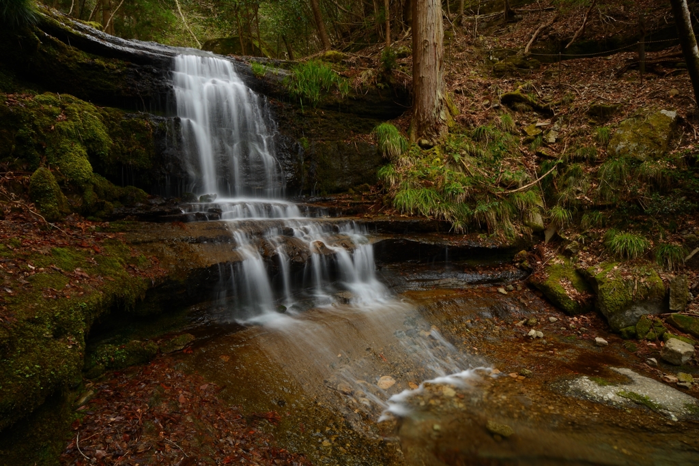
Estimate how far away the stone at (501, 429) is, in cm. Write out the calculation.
Endpoints: (486, 424), (513, 433)
Physical size: about 26.0 cm
Size in the image = sqrt((513 - 486)^2 + (433 - 424)^2) = 28 px
Focal length: about 340 px
Depth = focal length * physical size / size in the image = 340 * 26.0 / 28 = 315.7 cm
